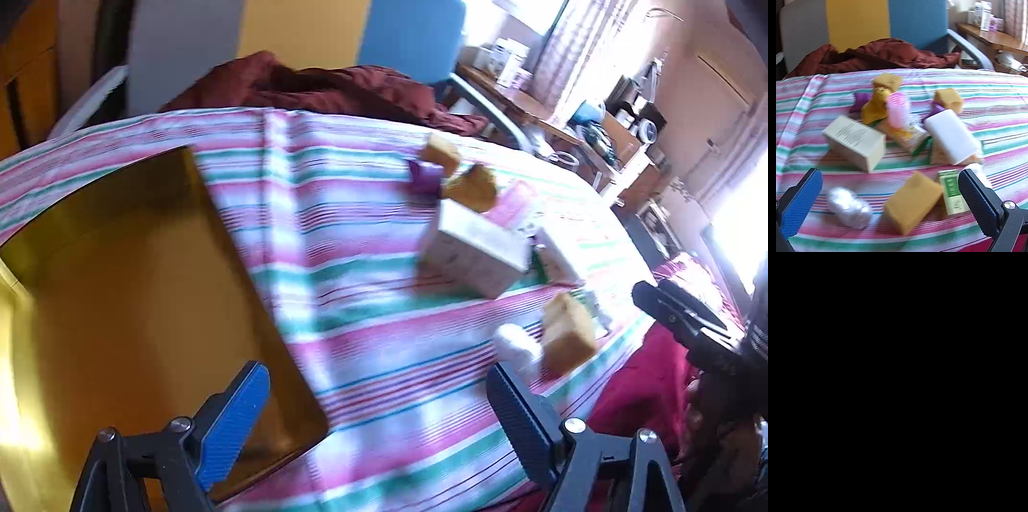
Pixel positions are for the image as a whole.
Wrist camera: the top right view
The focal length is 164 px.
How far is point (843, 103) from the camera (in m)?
0.401
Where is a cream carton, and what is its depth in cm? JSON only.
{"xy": [855, 145], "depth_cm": 24.5}
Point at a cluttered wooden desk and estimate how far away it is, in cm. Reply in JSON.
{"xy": [997, 39], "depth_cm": 80.0}
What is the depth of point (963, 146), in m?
0.248
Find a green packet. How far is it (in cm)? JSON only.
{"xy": [953, 192], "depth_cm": 20.4}
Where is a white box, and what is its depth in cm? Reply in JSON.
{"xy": [953, 139], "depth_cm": 25.9}
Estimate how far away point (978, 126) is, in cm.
33.1
